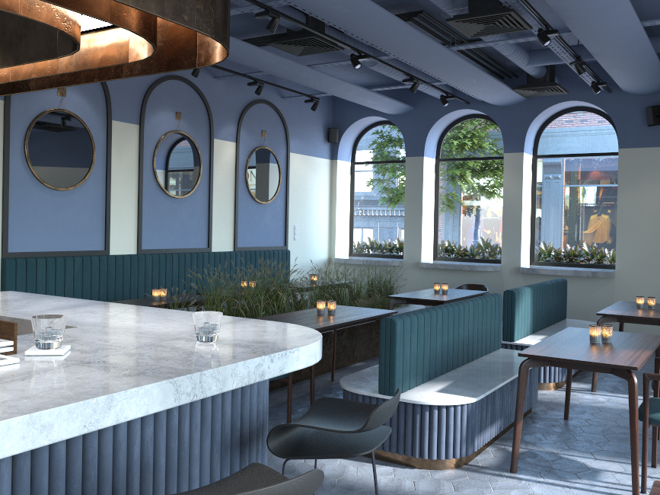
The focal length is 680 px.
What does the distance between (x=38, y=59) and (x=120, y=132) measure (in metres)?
5.06

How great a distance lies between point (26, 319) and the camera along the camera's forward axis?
2910mm

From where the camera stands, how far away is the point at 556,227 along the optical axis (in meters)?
10.2

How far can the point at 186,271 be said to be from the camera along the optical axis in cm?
861

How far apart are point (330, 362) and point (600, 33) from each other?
4145 mm

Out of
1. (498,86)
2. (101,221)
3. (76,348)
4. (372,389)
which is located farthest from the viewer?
(498,86)

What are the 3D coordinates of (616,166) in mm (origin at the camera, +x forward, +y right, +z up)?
(9747, 4124, 1169)

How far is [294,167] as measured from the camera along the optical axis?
10.7 metres

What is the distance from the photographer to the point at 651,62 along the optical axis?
24.5ft

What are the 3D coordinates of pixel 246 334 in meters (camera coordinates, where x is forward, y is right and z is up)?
(2.63, -0.33, -0.34)

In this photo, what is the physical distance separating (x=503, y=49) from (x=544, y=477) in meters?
5.05

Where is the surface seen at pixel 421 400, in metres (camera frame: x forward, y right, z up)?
(4.25, 0.57, -0.96)

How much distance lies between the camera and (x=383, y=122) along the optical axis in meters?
11.7

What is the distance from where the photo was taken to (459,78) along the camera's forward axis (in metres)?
8.28

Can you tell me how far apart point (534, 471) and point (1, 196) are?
5.34m

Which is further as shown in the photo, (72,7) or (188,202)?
(188,202)

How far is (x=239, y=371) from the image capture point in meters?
2.10

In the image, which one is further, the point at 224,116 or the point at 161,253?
the point at 224,116

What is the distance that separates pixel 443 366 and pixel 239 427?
279cm

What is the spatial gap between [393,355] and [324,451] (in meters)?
2.09

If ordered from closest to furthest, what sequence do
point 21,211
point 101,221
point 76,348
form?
point 76,348 < point 21,211 < point 101,221

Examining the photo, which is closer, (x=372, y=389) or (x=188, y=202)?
(x=372, y=389)

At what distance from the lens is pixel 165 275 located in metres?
8.32
